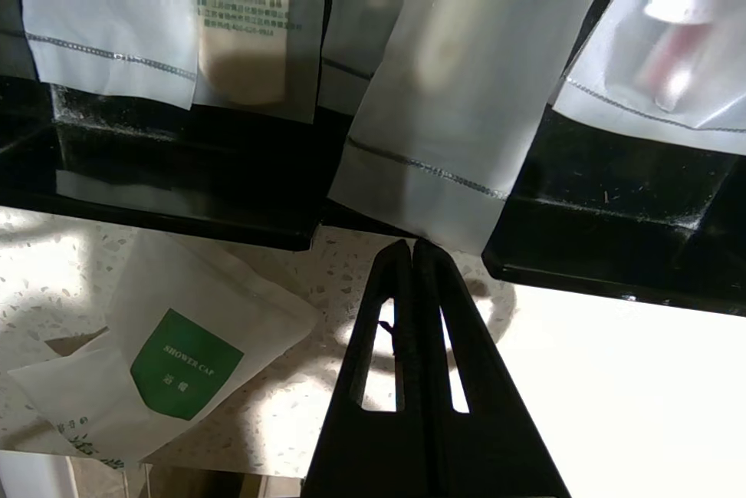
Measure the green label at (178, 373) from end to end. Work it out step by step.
Real span ≈ 2.8 cm
Edge pixels: (155, 410), (205, 331)
Apparent span = √((205 - 155)² + (410 - 331)²) = 93 px
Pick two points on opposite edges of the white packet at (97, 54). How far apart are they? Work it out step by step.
Real span ≈ 4.1 cm
Edge pixels: (33, 54), (197, 54)
Apparent span = 197 - 33 = 164 px
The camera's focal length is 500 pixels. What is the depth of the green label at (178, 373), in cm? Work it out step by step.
Depth = focal length · real span / apparent span = 500 · 2.8 / 93 = 15.1 cm
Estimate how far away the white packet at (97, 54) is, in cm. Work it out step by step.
Depth = focal length · real span / apparent span = 500 · 4.1 / 164 = 12.5 cm
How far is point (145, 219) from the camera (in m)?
0.108
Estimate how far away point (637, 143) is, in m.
0.140
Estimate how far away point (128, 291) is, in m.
0.152
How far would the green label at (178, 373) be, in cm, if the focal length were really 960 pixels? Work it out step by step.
Depth = focal length · real span / apparent span = 960 · 2.8 / 93 = 28.9 cm
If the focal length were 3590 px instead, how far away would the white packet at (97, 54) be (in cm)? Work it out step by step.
Depth = focal length · real span / apparent span = 3590 · 4.1 / 164 = 89.7 cm
